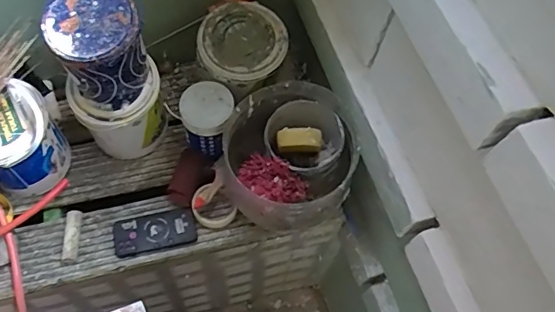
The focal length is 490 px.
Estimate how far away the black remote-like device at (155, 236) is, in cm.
101.2
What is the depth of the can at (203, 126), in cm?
103.7
